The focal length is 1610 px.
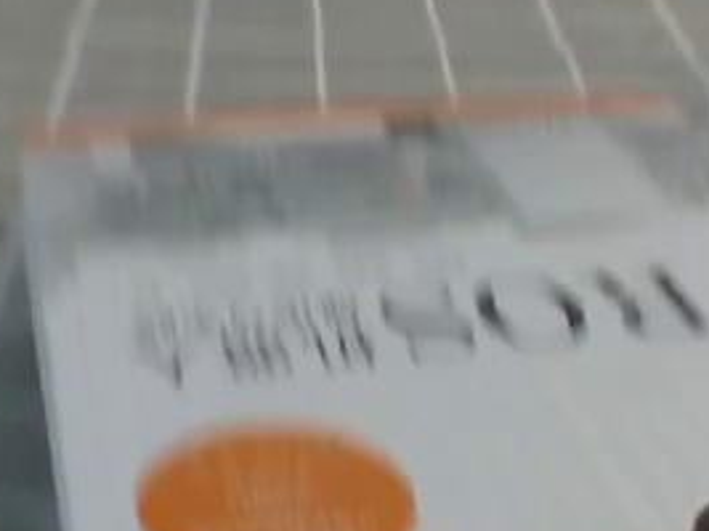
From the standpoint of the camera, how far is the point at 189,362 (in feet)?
1.115

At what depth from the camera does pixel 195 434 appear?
1.052ft

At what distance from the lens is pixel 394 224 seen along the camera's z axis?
0.398m

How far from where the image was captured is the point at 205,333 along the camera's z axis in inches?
13.74

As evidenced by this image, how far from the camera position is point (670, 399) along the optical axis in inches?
13.39

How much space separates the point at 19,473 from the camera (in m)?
0.385

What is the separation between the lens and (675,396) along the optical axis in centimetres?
34.0

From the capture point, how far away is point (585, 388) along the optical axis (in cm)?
34.1
